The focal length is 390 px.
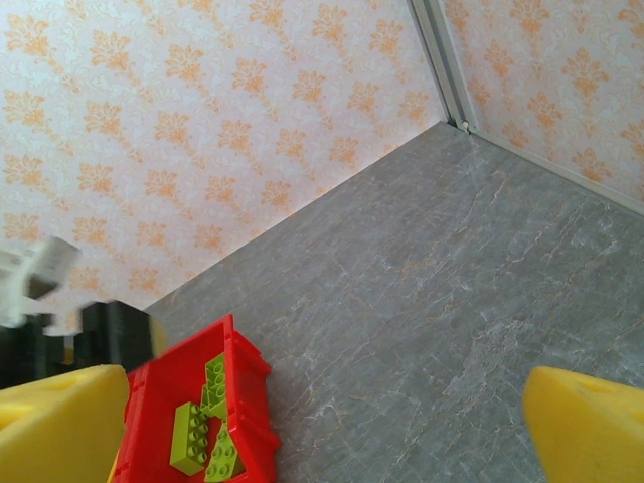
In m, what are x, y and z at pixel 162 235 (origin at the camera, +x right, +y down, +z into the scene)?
(-0.282, -0.004, 0.676)

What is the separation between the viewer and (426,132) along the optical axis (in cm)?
67.1

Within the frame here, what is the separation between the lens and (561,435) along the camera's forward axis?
8.0cm

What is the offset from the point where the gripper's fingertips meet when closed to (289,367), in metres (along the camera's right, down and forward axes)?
(-0.042, 0.112, 0.352)

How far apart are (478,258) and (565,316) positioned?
11.0 cm

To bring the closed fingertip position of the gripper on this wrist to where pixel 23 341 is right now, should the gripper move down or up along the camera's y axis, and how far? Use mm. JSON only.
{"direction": "down", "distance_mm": 36}

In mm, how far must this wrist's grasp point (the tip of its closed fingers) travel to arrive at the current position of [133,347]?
250

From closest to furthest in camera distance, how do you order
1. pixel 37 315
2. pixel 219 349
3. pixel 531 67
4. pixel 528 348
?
pixel 37 315 < pixel 528 348 < pixel 219 349 < pixel 531 67

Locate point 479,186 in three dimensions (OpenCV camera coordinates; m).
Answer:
(0.199, -0.067, 0.510)

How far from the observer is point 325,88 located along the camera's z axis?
62.9cm

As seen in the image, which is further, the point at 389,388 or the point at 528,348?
the point at 389,388

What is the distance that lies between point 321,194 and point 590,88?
0.422 meters

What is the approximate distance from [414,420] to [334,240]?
0.948 ft

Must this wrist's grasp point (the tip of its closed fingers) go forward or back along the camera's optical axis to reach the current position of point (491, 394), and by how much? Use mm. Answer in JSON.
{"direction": "forward", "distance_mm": 228}

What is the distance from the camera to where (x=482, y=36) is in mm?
530

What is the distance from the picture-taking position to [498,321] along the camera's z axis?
0.364 metres

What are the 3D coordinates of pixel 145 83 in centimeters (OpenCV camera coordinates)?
(-25.9, -22.3, 56.0)

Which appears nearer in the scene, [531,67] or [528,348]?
[528,348]

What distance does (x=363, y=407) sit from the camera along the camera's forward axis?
1.207ft

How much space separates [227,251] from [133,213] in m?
0.170

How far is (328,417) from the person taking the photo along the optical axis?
37.9cm

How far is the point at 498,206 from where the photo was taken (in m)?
0.467

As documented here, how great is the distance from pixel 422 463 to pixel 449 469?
22mm

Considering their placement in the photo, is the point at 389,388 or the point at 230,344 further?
the point at 230,344

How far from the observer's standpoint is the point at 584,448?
7.4cm

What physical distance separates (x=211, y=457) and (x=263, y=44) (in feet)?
1.760

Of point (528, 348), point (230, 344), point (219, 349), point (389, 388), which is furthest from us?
point (219, 349)
